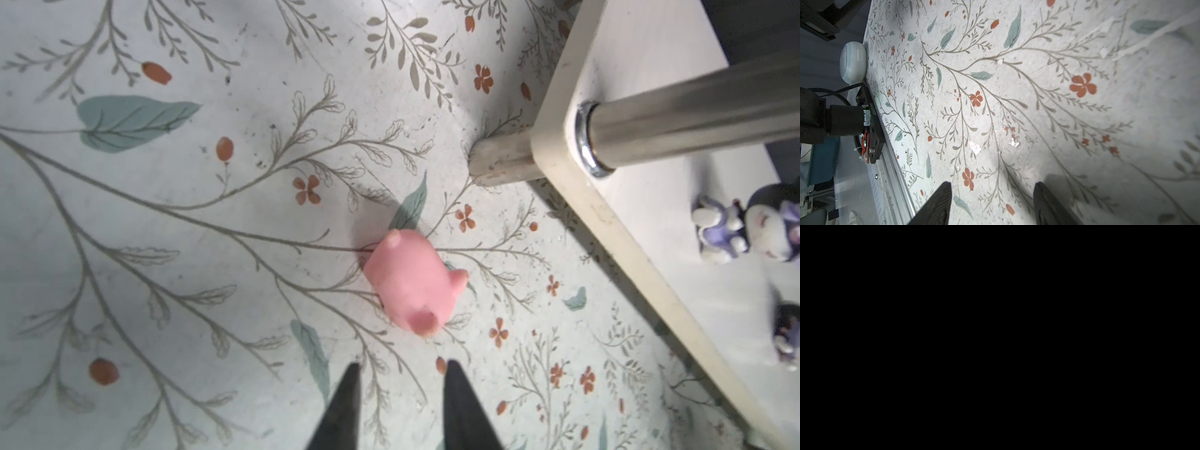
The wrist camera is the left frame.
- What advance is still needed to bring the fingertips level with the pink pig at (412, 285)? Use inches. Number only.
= 1.8
